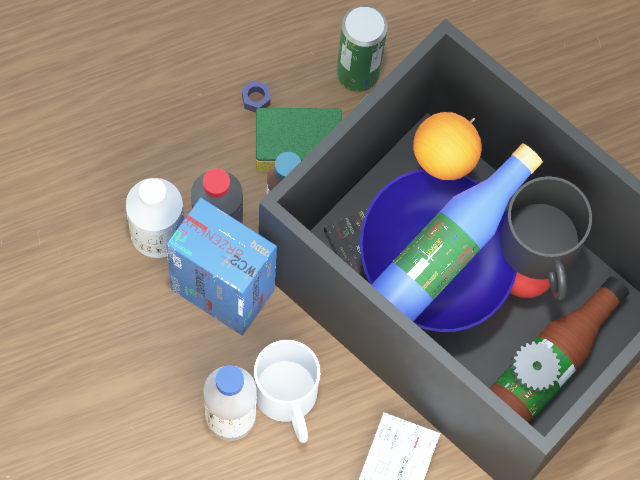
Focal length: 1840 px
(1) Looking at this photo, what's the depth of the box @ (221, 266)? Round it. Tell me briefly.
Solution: Looking through the camera, the box @ (221, 266) is about 199cm away.
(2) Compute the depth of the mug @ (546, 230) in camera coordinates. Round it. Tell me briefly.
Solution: Along the camera's viewing axis, the mug @ (546, 230) is 207cm out.
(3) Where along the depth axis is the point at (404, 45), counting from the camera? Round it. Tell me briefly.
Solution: The point at (404, 45) sits 227cm from the camera.
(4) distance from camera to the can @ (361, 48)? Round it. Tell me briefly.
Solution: The range from the camera to the can @ (361, 48) is 213cm.
